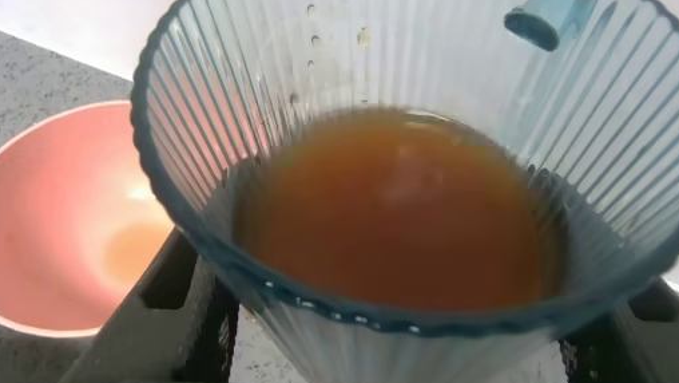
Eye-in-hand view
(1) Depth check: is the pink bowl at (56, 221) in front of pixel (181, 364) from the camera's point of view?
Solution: No.
